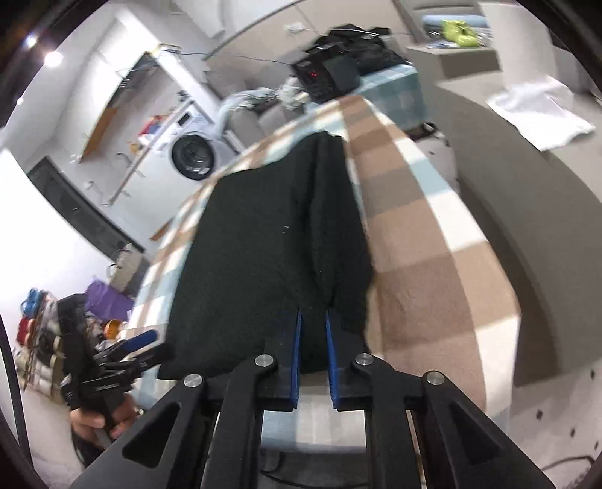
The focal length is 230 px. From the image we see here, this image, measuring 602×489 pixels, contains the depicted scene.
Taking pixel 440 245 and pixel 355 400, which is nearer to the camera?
pixel 355 400

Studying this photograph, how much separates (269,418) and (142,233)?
320.0cm

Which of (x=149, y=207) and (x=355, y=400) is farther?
(x=149, y=207)

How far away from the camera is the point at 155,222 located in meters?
2.31

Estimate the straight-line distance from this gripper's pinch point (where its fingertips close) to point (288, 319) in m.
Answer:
0.02

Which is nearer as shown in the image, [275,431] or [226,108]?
[275,431]

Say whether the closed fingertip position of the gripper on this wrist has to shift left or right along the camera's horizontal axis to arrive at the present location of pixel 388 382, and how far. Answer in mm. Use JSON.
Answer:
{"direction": "right", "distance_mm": 24}

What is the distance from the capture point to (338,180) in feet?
0.74

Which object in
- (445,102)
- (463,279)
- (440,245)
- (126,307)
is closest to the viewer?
(463,279)

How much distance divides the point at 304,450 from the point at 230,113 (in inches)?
70.71

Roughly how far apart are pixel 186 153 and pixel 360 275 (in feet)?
7.19

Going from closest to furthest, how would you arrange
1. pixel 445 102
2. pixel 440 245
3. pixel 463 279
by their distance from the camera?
pixel 463 279, pixel 440 245, pixel 445 102

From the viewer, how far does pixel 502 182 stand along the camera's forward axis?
0.17 meters

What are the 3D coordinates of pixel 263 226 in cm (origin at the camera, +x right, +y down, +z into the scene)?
(-5.0, -3.6, 23.9)

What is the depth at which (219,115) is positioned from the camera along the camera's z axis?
1340mm

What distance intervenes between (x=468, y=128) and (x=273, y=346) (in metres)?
0.30

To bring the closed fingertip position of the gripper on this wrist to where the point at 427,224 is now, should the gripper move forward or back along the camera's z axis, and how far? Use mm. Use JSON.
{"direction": "forward", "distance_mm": 44}

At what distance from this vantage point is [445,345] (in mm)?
117

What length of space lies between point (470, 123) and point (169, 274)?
0.55 meters

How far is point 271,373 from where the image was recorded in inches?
2.92

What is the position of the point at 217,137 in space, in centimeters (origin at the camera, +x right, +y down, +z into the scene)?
(-70.1, -91.5, 144.7)

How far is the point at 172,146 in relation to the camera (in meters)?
1.58

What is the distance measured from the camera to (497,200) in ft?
0.67

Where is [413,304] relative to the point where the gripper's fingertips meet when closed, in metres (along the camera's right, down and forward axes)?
(0.069, -0.006, 0.015)

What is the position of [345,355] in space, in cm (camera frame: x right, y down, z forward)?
(1.3, 3.8, 8.5)

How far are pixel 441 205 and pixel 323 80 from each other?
3.024 feet

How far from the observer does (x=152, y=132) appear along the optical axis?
1.57m
